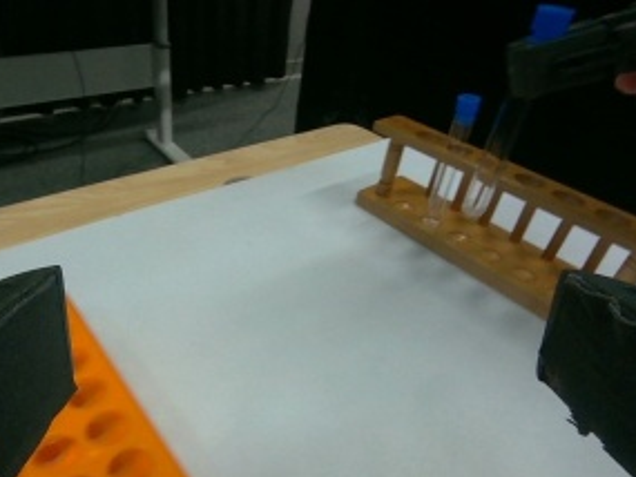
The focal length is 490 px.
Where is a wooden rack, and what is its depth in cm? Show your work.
Pixel: (521, 268)
Opposite edges: (491, 284), (538, 175)
Span in pixels = √((538 − 491)² + (284 − 175)²) = 119 px
True span ≈ 8.9 cm
Distance from the camera = focal length × true span ÷ span in pixels = 490 × 8.9 ÷ 119 = 36.6 cm
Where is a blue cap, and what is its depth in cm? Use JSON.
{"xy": [556, 25], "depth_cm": 23.3}
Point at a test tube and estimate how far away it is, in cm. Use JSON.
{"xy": [440, 188], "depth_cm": 43.0}
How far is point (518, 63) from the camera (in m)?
0.238
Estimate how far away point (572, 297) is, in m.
0.079
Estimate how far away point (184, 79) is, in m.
2.307
